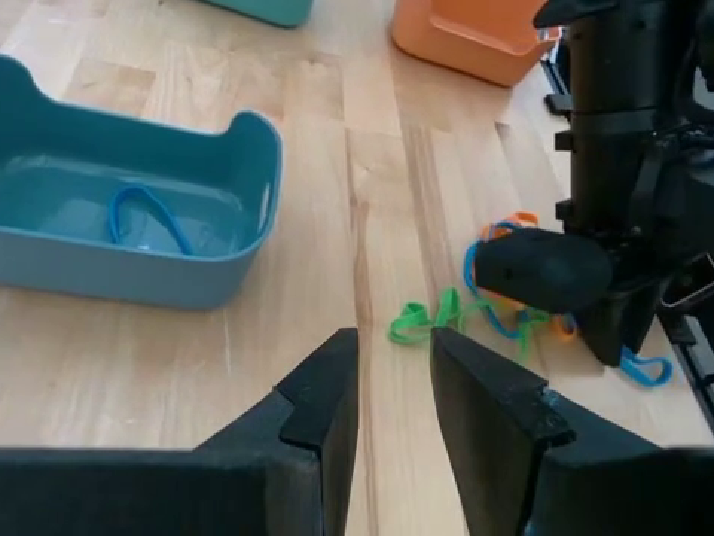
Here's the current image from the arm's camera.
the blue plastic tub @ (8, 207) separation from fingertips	237 mm
